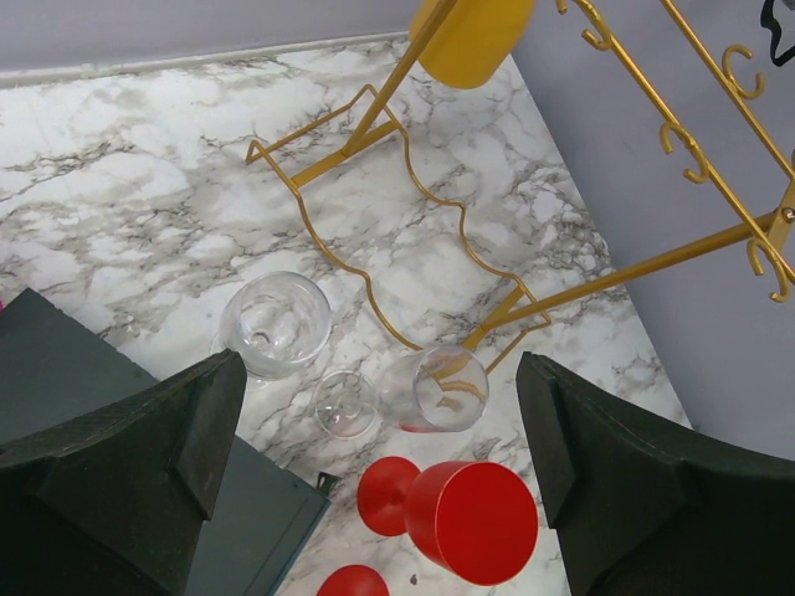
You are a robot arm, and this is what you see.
Q: Tell me the along-axis distance from the gripper's tips to the gold rack seen at (x=765, y=232). Use meters. Round it.
A: Something like 0.12 m.
Q: how far left or right do the fingers have to go to be in line with the gold rack seen at (x=765, y=232)
Use meters. Round it.
A: Should be 0.21 m to the right.
